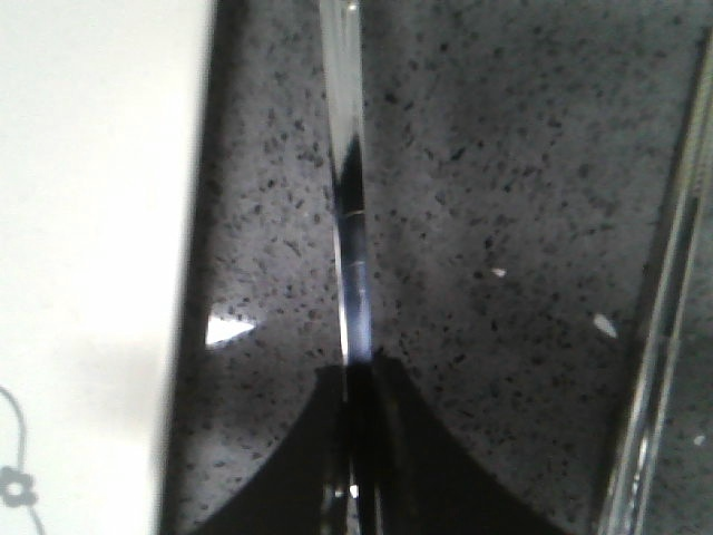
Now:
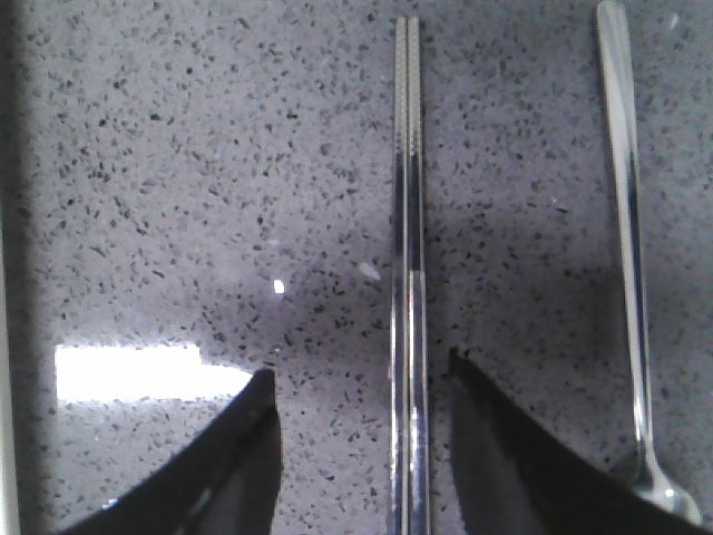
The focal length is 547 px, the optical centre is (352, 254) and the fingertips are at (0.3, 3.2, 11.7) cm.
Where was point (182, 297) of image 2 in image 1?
[379, 318]
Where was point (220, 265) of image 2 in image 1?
[430, 288]
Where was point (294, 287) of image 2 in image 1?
[513, 329]
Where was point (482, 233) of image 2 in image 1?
out of view
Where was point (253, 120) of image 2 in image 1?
[506, 122]
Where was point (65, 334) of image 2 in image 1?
[237, 338]
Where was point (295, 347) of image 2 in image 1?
[500, 399]
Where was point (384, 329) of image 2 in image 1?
[609, 397]
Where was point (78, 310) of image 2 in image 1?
[258, 313]
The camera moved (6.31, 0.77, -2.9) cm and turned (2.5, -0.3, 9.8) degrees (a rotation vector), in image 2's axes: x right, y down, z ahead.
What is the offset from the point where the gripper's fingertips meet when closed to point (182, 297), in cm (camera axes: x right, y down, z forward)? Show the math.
Match in image 1: (379, 318)
Lens distortion: small
Corrected for the turn = (379, 318) rotated by (-2.5, 0.3, -9.8) degrees = (395, 336)
Parallax in x = 395 - 182 = 213 px
Pixels from centre = 395 - 352 = 43 px
Depth = (focal length · move right - pixels from centre · move ahead) / parallax = (547 · 6.31 - 43 · (-2.9)) / 213 = (3451.57 - (-124.7)) / 213 = 3576.27 / 213 = 16.8 cm
Right of the camera = (x - centre x) · depth / focal length = (182 - 352) · 16.8 / 547 = -5.2 cm
Down from the camera = (y - centre y) · depth / focal length = (297 - 254) · 16.8 / 547 = 1.3 cm
From the fingertips = (right, down, depth) - fingertips = (-5.2, 1.3, 16.8) - (0.3, 3.2, 11.7) = (-5.5, -1.9, 5.1) cm
Between the fingers? no
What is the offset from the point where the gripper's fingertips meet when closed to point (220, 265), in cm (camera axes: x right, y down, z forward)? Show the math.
Match in image 1: (430, 288)
Lens distortion: small
Corrected for the turn = (430, 288) rotated by (-2.5, 0.3, -9.8) degrees = (440, 298)
Parallax in x = 440 - 220 = 220 px
Pixels from centre = 440 - 352 = 88 px
Depth = (focal length · move right - pixels from centre · move ahead) / parallax = (547 · 6.31 - 88 · (-2.9)) / 220 = (3451.57 - (-255.2)) / 220 = 3706.77 / 220 = 16.8 cm
Right of the camera = (x - centre x) · depth / focal length = (220 - 352) · 16.8 / 547 = -4.1 cm
Down from the camera = (y - centre y) · depth / focal length = (265 - 254) · 16.8 / 547 = 0.3 cm
From the fingertips = (right, down, depth) - fingertips = (-4.1, 0.3, 16.8) - (0.3, 3.2, 11.7) = (-4.4, -2.9, 5.1) cm
Between the fingers? no
